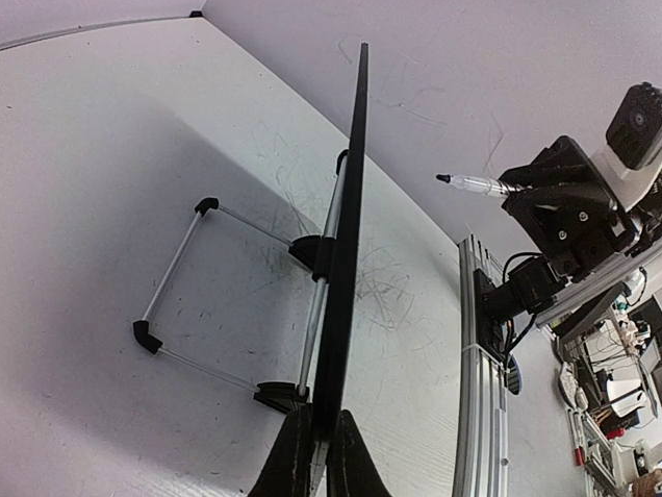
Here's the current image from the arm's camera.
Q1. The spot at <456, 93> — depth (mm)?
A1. 580 mm.

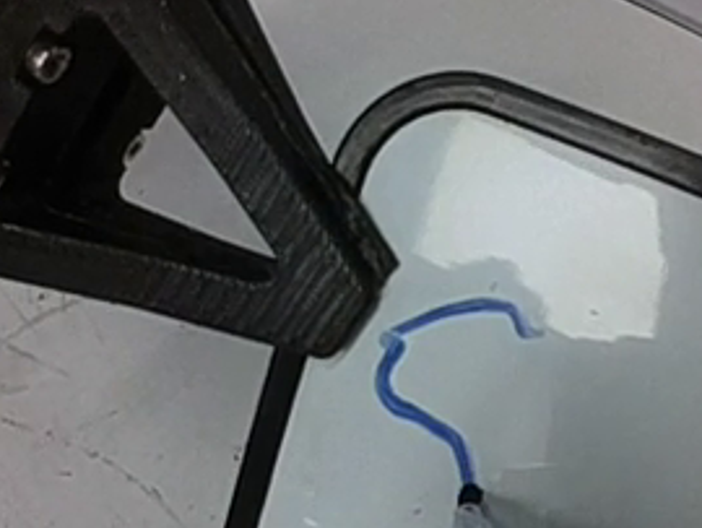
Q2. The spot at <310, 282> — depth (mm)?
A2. 137 mm.

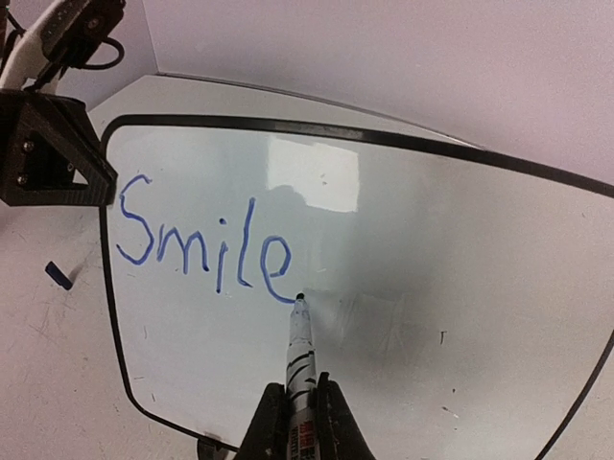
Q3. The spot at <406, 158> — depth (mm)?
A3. 127 mm.

